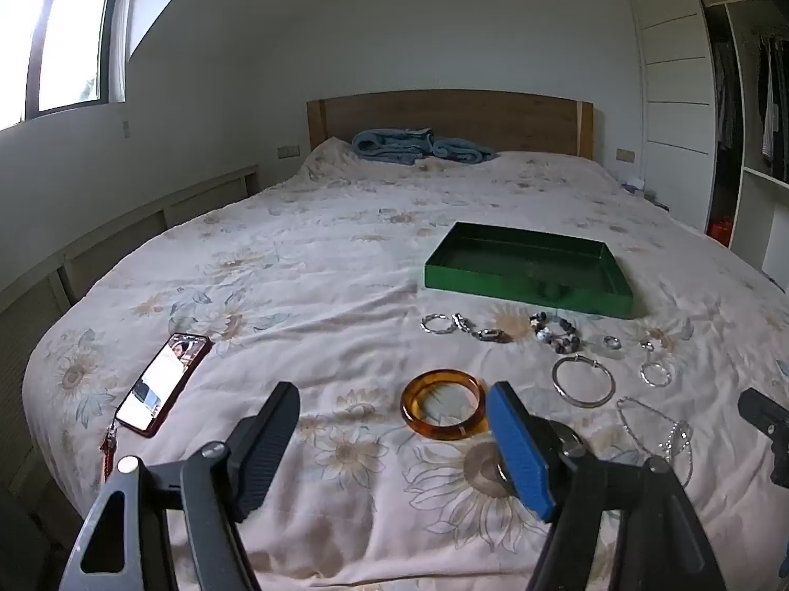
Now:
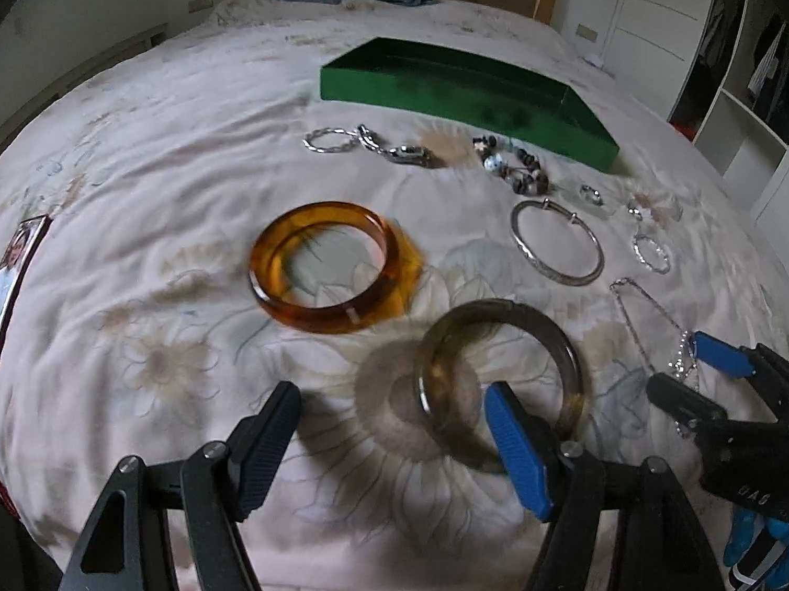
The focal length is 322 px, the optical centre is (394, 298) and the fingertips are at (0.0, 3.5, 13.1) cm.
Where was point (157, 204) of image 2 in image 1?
[325, 359]
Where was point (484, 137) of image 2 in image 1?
[537, 315]
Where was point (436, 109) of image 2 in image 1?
[505, 294]
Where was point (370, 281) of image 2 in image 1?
[470, 414]
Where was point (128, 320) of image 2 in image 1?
[316, 427]
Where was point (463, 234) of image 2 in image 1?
[522, 385]
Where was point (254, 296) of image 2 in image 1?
[404, 419]
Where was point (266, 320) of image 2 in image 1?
[412, 433]
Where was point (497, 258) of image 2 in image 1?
[541, 397]
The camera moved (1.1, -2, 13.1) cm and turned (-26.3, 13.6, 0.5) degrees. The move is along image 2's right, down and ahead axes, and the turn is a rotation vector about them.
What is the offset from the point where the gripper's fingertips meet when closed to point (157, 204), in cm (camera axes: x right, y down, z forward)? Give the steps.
Same point in image 1: (325, 359)
Lens distortion: too large to triangulate
Depth by eye ≈ 16.7 cm
Right of the camera ≈ -16.0 cm
Down from the camera ≈ -6.4 cm
From the fingertips = (right, down, depth) − fingertips = (-16.0, -6.4, 16.7) − (0.0, 3.5, 13.1) = (-16.0, -9.9, 3.6) cm
Would the fingertips close on that exact spot? no
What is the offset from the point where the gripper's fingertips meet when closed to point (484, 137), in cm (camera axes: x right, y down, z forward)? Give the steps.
Same point in image 1: (537, 315)
Lens distortion: too large to triangulate
Depth by eye ≈ 23.2 cm
Right of the camera ≈ 7.4 cm
Down from the camera ≈ -13.2 cm
From the fingertips = (right, down, depth) − fingertips = (7.4, -13.2, 23.2) − (0.0, 3.5, 13.1) = (7.4, -16.7, 10.1) cm
Would the fingertips close on that exact spot? no
